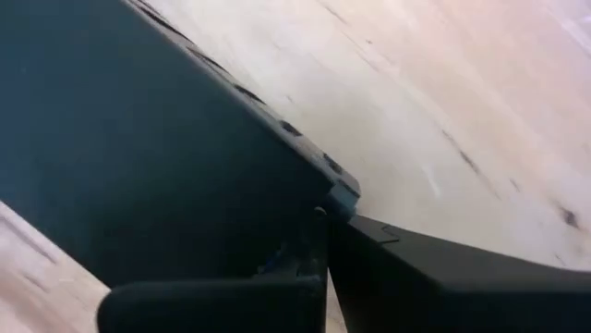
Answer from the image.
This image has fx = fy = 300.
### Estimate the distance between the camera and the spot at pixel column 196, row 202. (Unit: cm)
10.0cm.

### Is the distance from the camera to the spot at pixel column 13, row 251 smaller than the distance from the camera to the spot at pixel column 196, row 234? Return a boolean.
False

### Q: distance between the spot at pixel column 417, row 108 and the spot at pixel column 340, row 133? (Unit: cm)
2.8cm.

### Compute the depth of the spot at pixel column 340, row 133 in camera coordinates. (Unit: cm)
10.6cm.

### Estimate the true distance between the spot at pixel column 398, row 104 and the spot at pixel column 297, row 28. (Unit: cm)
4.4cm.

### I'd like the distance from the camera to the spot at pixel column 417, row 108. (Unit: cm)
10.2cm.

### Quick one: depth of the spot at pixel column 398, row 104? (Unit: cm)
10.3cm.

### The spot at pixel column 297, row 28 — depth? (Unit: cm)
10.3cm.

